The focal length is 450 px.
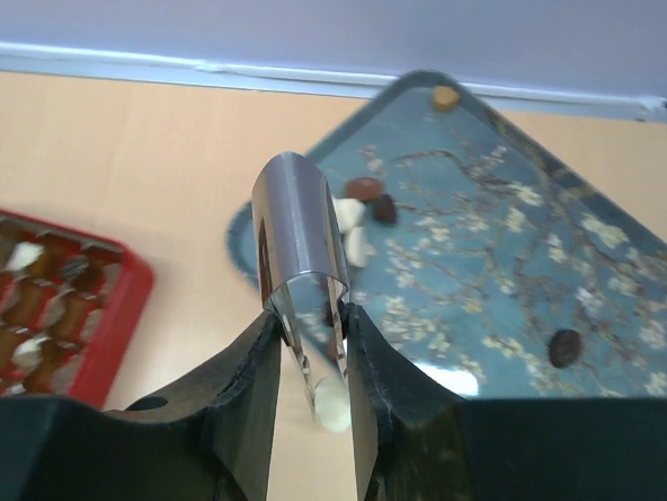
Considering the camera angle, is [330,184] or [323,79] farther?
[323,79]

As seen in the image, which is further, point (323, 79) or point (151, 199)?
point (323, 79)

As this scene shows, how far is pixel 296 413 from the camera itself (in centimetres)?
37.8

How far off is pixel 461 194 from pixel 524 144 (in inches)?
3.45

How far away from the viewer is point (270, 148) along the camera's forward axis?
1.555 feet

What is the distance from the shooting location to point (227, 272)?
425 mm

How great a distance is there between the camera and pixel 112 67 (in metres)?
0.517

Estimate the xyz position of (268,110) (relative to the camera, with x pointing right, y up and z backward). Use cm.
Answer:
(-7.1, 15.4, -49.1)

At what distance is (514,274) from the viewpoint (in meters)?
0.415

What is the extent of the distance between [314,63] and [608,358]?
1.386 ft

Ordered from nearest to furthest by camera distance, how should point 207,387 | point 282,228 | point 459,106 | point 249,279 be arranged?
1. point 207,387
2. point 282,228
3. point 249,279
4. point 459,106

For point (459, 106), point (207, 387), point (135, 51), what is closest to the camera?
point (207, 387)

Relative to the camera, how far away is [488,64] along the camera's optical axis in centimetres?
48.2

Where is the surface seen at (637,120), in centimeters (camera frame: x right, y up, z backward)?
(33.3, 14.3, -48.8)

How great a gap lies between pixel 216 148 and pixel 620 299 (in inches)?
16.66

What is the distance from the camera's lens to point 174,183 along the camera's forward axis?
45.8 cm

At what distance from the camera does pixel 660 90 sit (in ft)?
1.613

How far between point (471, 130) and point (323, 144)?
157 millimetres

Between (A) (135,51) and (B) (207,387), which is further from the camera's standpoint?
(A) (135,51)

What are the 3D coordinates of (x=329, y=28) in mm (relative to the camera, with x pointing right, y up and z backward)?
(-4, 229, -462)

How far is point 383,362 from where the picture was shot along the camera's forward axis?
0.311 ft

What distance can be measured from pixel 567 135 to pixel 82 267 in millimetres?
502

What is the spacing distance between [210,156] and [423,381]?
1.415ft
